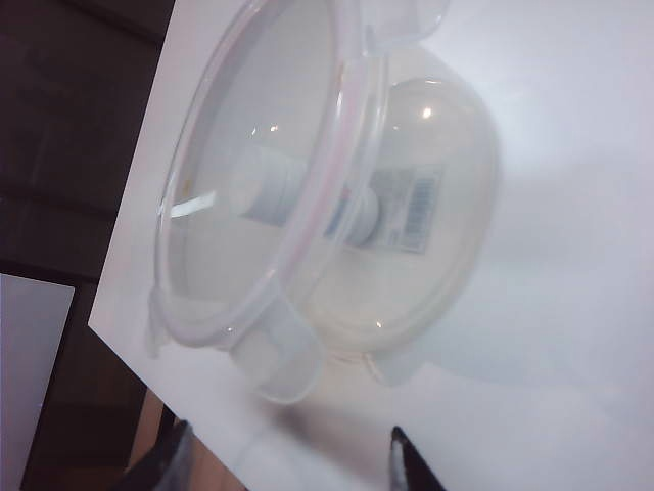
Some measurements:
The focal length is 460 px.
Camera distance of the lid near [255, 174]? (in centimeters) Approx. 20.4 centimeters
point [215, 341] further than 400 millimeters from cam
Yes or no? No
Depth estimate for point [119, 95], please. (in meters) Approx. 2.487 meters
